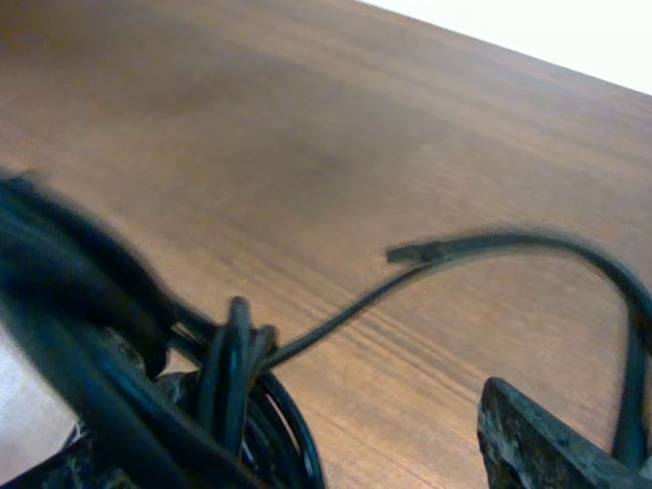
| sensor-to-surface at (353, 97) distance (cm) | 52.7 |
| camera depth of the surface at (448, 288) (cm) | 40.9 |
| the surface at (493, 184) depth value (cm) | 45.8 |
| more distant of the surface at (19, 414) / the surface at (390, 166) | surface at (390, 166) |
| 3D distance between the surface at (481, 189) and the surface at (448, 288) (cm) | 12.0 |
